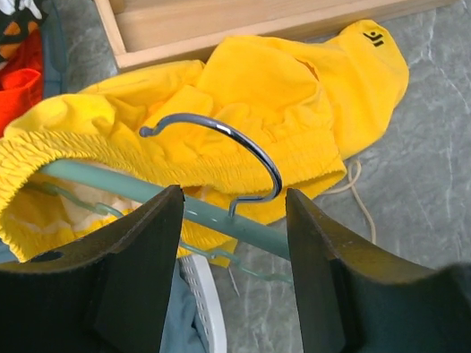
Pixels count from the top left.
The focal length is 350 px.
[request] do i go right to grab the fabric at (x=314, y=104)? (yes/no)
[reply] Yes.
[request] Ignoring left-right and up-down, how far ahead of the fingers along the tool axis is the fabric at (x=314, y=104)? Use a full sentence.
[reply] The remaining forward travel before the fingers are even with the fabric at (x=314, y=104) is 0.182 m.
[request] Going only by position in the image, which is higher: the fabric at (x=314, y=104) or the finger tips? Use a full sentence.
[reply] In the image, the fabric at (x=314, y=104) appears higher than the finger tips.
